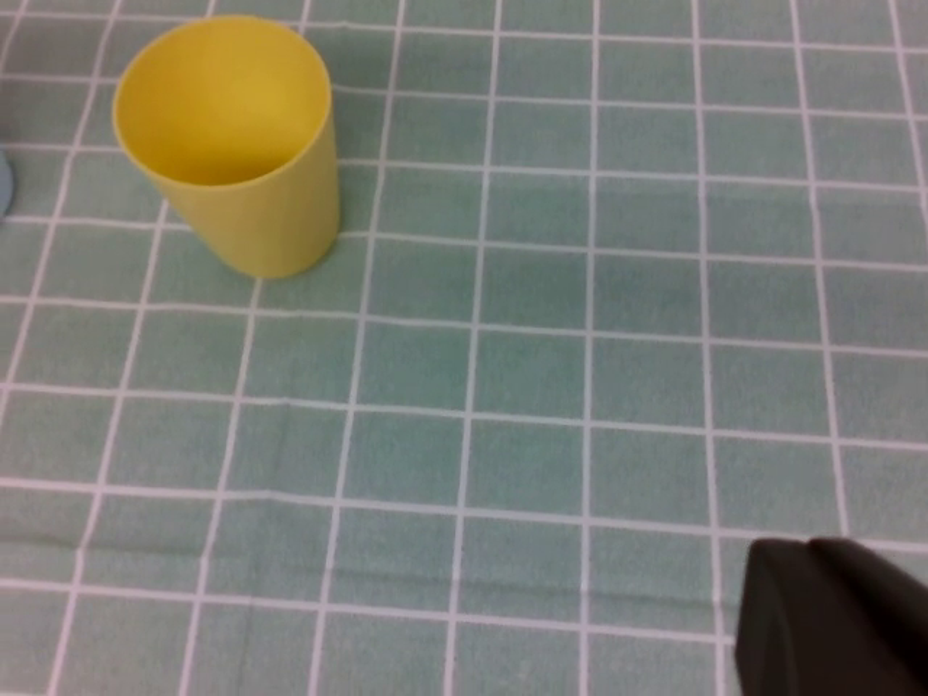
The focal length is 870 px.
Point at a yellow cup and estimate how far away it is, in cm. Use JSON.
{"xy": [234, 138], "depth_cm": 38.1}
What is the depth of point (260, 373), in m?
0.370
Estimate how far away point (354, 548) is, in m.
0.343
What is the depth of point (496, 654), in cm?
32.9
